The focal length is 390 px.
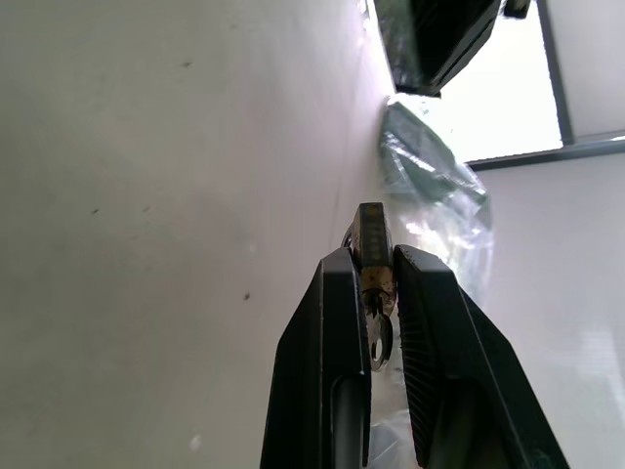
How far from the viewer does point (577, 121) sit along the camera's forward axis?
857 mm

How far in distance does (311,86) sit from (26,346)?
0.870ft

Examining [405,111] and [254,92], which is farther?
[405,111]

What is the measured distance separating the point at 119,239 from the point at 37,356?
4.2 centimetres

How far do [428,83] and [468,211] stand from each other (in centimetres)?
44.8

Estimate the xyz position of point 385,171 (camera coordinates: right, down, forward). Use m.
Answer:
(0.092, -0.076, 0.462)

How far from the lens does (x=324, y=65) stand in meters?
0.341

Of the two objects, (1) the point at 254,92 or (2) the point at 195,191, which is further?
(1) the point at 254,92

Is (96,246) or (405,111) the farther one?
(405,111)

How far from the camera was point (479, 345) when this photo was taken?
0.062m

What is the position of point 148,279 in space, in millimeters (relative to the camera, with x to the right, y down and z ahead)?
(-57, 16, 137)

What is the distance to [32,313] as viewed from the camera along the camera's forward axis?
0.098m

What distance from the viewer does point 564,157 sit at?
2.744 ft

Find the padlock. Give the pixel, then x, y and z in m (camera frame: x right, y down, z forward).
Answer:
(371, 228), at (0.016, -0.002, 0.100)

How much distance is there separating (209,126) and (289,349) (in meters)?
0.140

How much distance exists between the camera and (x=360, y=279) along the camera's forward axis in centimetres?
9.1

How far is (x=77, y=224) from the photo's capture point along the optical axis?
0.370 feet

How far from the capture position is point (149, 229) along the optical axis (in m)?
0.139

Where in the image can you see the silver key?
(380, 340)
